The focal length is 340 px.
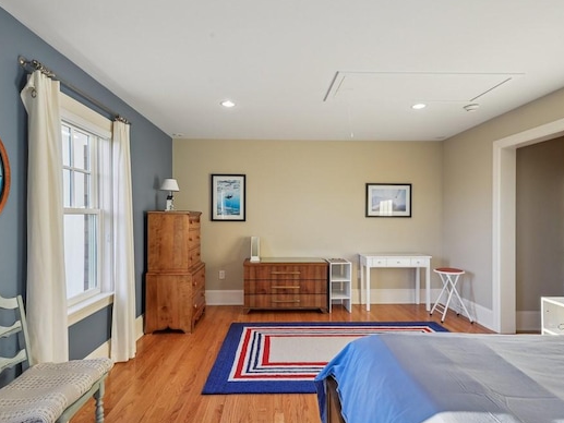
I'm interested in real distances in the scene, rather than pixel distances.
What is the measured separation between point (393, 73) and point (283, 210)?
2.89 meters

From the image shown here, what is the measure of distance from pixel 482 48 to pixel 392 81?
0.71 metres

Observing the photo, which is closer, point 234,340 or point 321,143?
point 234,340

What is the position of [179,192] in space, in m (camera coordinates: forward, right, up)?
(5.12, -1.54, 0.29)

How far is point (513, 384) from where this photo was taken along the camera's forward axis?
118 cm

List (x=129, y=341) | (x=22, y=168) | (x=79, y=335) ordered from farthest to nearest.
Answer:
1. (x=129, y=341)
2. (x=79, y=335)
3. (x=22, y=168)

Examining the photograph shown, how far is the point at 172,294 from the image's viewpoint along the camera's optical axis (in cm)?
389

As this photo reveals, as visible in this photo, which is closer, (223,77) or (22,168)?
(22,168)

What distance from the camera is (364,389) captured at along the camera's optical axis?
1.39 metres

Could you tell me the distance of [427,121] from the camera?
406cm

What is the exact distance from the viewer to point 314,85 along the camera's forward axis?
2.90 meters

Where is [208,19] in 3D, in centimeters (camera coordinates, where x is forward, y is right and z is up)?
(191, -41, 110)

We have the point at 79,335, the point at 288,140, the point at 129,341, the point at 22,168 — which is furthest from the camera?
the point at 288,140

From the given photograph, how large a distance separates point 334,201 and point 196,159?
2.19 meters

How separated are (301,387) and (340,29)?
2560 mm

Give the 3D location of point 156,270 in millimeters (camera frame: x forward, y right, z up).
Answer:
(3912, -1434, -679)

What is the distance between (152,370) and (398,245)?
377 centimetres

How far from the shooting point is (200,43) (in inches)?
86.2

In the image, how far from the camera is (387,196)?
5.17 m

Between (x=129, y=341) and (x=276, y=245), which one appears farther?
(x=276, y=245)

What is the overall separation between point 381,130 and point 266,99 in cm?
192

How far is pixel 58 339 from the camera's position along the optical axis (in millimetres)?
2186

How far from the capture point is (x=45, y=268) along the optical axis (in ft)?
6.78
